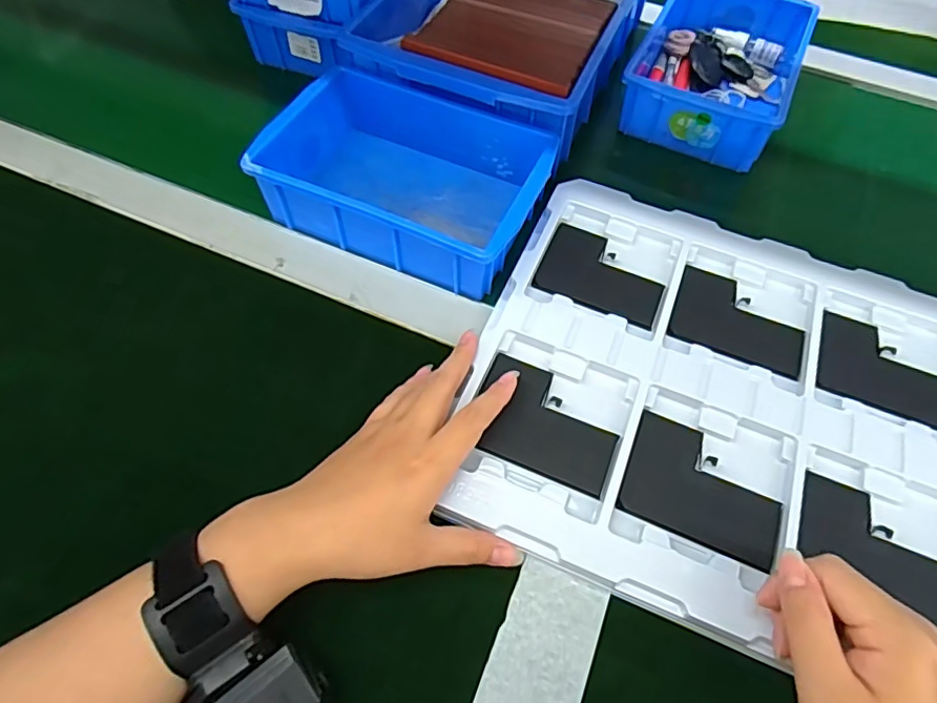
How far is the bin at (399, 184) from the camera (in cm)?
46.7
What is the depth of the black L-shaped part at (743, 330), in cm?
42.5
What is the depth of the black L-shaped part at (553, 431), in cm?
37.9
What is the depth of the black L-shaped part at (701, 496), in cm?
36.0
